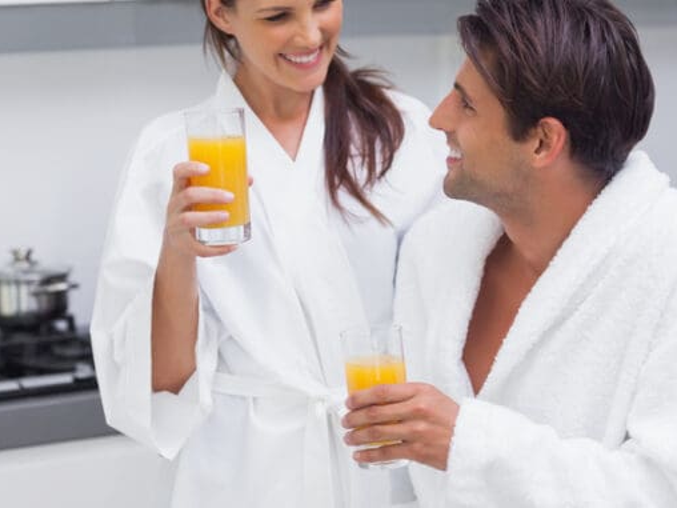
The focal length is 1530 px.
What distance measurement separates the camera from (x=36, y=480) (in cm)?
279

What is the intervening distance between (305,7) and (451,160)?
334 millimetres

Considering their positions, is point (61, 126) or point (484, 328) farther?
point (61, 126)

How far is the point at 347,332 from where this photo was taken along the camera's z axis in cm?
189

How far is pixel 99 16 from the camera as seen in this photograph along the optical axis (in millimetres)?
3035

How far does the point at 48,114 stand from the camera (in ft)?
10.7

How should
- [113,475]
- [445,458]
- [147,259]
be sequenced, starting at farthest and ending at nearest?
1. [113,475]
2. [147,259]
3. [445,458]

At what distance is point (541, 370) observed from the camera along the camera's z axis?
6.70 feet

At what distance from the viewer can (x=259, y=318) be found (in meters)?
2.29

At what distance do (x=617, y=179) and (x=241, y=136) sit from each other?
497 mm

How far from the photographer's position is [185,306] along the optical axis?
7.09ft

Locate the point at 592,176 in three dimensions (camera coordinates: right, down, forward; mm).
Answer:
(336, -102, 2034)

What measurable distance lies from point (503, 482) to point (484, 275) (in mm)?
432

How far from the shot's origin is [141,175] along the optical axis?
231 centimetres

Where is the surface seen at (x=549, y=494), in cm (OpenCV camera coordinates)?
(26, 29, 187)

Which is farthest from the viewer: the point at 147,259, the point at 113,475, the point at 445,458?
the point at 113,475

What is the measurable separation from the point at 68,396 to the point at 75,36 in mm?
726

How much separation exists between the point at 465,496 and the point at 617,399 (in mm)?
231

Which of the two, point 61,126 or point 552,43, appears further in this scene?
point 61,126

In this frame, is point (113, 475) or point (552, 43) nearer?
point (552, 43)

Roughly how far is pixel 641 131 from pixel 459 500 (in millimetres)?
535

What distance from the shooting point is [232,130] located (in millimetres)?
2002

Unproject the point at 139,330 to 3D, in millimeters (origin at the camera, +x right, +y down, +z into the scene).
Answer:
(-283, 108, 2167)
